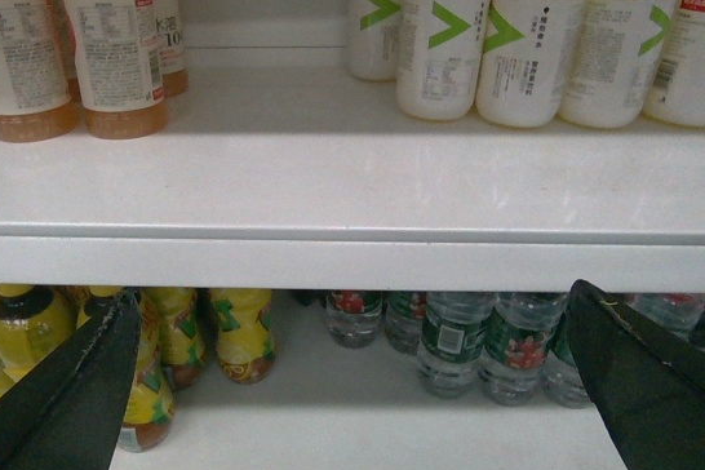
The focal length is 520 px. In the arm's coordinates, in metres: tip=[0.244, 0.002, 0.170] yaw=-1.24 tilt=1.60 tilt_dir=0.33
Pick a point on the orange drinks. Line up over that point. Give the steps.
Orange drinks: pixel (35, 20)
Where the gripper would land: below the image
Gap right in the image ≈ -0.199 m
Gap up in the image ≈ 0.310 m
Image right, in the arm's axes = (cos(yaw), sin(yaw)) = (cos(-1.24), sin(-1.24)) = (0.325, -0.946)
Image up, in the arm's axes = (-sin(yaw), cos(yaw)) = (0.946, 0.325)
Move = gap right * image right + gap up * image up = -0.199 * (0.325, -0.946) + 0.310 * (0.946, 0.325) = (0.229, 0.289) m
Goal = tip + move = (0.244, 0.002) + (0.229, 0.289) = (0.473, 0.291) m
Length of the move = sqrt(0.229^2 + 0.289^2) = 0.369 m
Lined up to begin with (within 0.02 m)? 0.369 >= 0.02, so no
